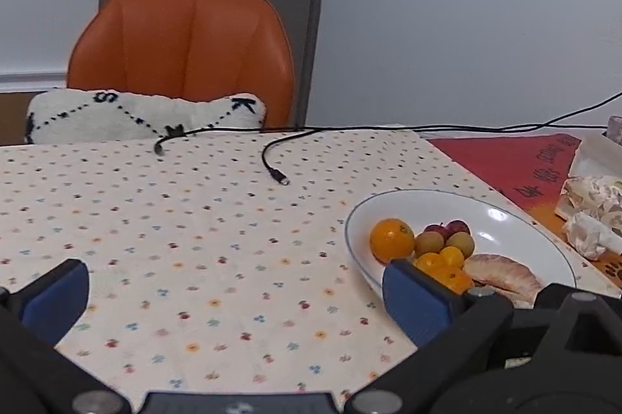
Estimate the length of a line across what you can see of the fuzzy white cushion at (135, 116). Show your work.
Real size ≈ 47.4 cm
Edges: (26, 116), (265, 116)
Size in the image = 265 - 26 = 239 px
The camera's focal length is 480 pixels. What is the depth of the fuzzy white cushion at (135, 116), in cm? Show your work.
Depth = focal length · real size / size in the image = 480 · 47.4 / 239 = 95.2 cm
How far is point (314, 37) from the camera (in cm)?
194.1
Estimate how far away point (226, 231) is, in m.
0.42
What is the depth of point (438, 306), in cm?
10.3
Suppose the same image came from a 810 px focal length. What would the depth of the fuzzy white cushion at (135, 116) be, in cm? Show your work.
Depth = focal length · real size / size in the image = 810 · 47.4 / 239 = 160.6 cm
